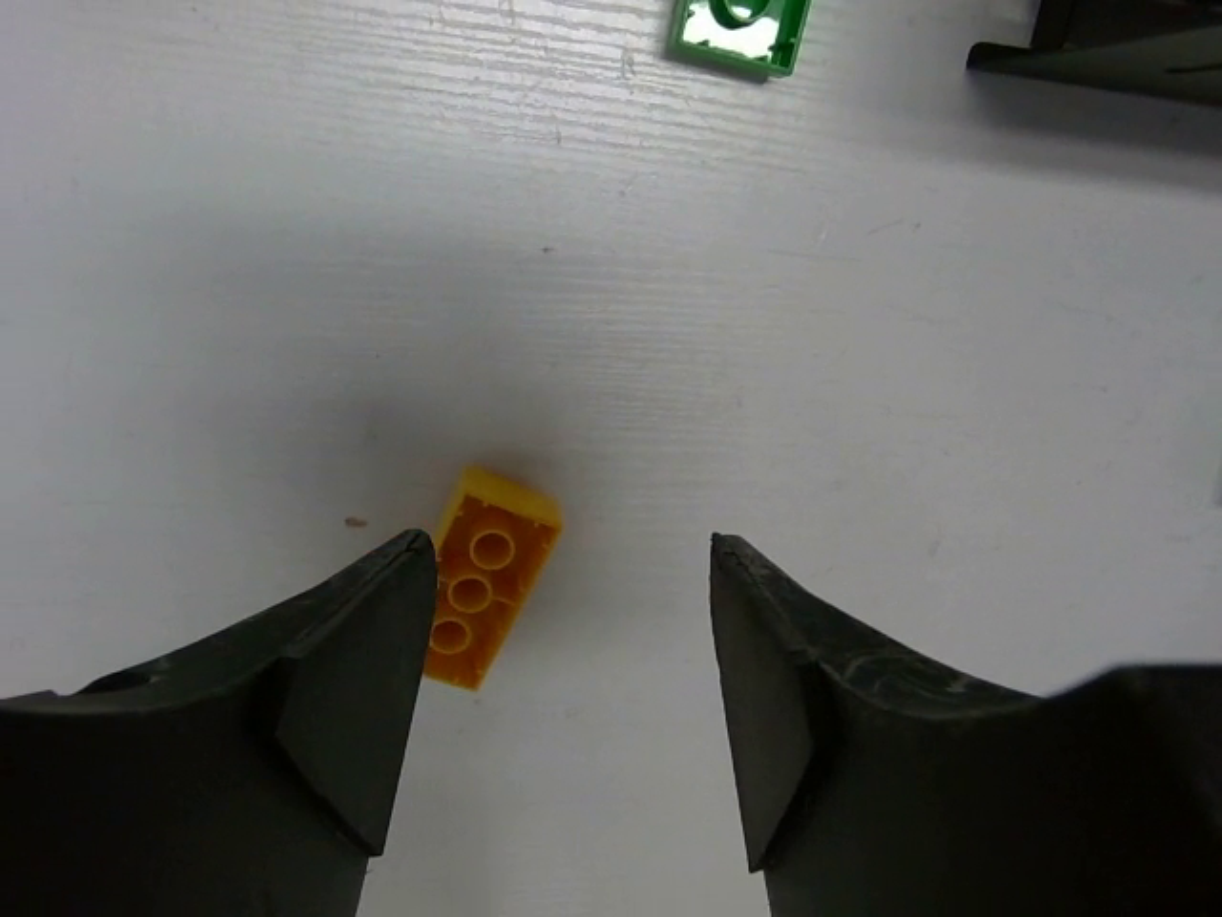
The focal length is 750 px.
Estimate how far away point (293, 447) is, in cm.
22.2
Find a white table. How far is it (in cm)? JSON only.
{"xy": [860, 383], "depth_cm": 24.1}
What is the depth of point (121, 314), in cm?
20.1
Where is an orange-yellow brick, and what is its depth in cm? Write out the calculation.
Pixel: (487, 575)
Edges: (439, 680), (518, 481)
Size in the image = sqrt((518 - 439)**2 + (680 - 481)**2) = 214 px
True size ~ 6.7 cm
Distance = focal length * true size / size in the image = 750 * 6.7 / 214 = 23.5 cm
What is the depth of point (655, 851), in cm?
30.7
